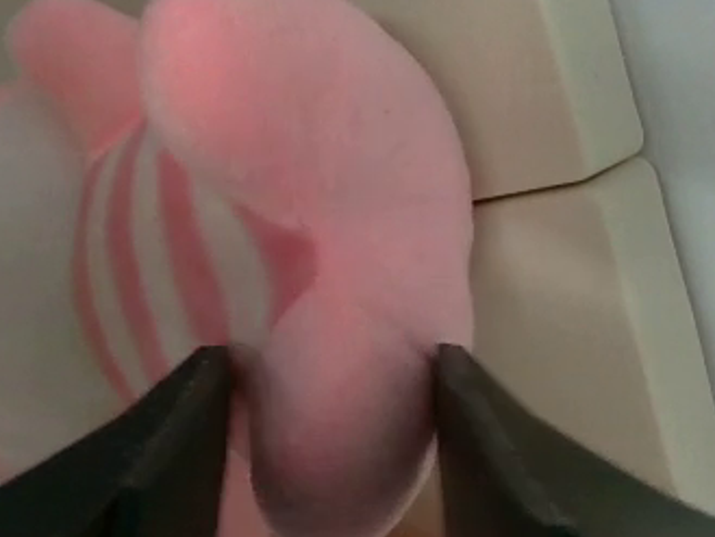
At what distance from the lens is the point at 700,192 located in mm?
175

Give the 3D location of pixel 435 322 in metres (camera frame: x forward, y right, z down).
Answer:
(0.145, 0.013, 0.009)

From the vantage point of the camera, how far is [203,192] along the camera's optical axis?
0.147 metres

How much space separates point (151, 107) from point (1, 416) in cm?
9.4

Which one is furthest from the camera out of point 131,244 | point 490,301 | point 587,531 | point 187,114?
point 490,301

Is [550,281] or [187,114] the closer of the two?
[187,114]

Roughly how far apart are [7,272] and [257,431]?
0.078m

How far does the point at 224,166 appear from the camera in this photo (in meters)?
0.131

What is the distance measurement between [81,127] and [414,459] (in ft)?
0.332

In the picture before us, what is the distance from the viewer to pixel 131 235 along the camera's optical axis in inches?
6.37

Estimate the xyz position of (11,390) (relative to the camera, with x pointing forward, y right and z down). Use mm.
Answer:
(185, -77, 27)

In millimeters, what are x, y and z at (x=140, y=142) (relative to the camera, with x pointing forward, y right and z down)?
(165, -43, -25)

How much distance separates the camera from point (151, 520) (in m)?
0.085

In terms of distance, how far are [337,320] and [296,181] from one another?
0.076ft

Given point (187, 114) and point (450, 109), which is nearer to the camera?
point (187, 114)

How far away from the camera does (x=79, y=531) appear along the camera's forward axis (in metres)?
0.071

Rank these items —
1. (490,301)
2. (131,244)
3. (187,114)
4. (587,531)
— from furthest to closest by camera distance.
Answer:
(490,301)
(131,244)
(187,114)
(587,531)

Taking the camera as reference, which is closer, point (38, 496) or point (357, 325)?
point (38, 496)

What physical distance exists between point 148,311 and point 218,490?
0.046m

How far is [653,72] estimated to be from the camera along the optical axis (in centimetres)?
17.3

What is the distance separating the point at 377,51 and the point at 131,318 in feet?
0.232

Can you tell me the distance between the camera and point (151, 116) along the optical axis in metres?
0.132

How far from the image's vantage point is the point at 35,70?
18.2cm
